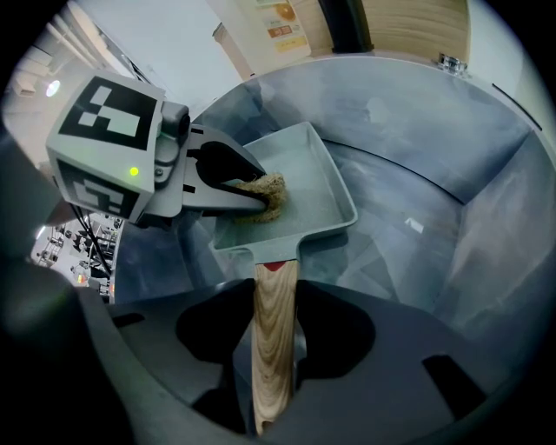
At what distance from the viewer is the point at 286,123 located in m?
0.24

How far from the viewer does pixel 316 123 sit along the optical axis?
0.616 ft

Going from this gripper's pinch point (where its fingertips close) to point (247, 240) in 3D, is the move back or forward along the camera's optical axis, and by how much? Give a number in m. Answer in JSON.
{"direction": "forward", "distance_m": 0.073}

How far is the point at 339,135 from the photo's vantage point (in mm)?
177

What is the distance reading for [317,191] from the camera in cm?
15.3

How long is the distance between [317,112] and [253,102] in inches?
6.34

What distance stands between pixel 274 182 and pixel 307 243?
81 mm

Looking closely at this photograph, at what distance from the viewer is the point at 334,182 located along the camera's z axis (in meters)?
0.14

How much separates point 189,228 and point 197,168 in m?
0.19

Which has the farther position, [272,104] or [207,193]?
[272,104]

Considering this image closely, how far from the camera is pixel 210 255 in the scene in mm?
192

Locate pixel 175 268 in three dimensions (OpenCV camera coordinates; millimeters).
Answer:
(-174, 82, 182)

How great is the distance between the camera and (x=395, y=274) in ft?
0.32

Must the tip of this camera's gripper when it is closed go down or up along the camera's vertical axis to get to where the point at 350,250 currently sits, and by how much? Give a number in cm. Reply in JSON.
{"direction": "up", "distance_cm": 2.0}

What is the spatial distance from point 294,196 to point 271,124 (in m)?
0.22

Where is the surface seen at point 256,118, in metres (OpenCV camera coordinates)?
(-0.052, -0.234, 0.259)

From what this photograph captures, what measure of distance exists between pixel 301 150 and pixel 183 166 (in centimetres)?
17.9

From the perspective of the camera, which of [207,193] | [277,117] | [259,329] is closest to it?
[259,329]

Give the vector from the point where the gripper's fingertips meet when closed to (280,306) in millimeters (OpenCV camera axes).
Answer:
(8, 15, -14)

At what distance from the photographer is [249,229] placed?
18.5 centimetres

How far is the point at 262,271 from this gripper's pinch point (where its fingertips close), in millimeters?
11

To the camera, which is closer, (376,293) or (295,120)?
(376,293)

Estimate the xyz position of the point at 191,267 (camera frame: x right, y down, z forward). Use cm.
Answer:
(-15.1, 8.2, 19.6)

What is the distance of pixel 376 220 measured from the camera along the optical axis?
5.06 inches

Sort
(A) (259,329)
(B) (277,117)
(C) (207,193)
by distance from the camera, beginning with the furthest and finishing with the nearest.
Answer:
(B) (277,117), (C) (207,193), (A) (259,329)

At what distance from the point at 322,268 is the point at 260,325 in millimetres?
81

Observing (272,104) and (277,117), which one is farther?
(277,117)
